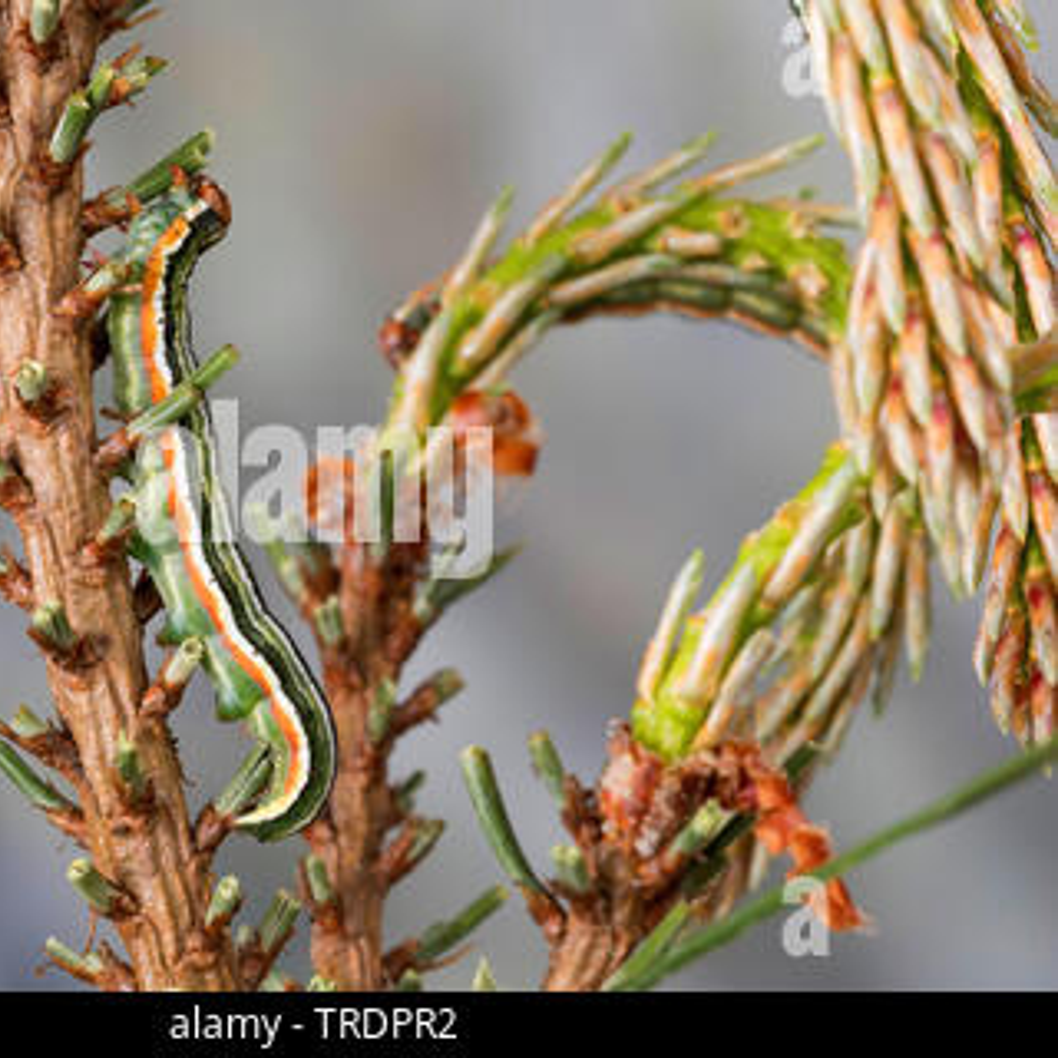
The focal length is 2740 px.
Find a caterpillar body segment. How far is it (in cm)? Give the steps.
Location: (203, 520)
Opposite edges: (137, 216), (289, 831)
Size in pixels = √((289 - 137)² + (831 - 216)²) = 634 px
Physical size ≈ 3.0 cm
Distance from the camera = focal length × physical size / size in pixels = 2740 × 3.0 / 634 = 13.0 cm
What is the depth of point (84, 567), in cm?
12.3
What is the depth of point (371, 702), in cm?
14.7
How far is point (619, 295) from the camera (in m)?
0.150
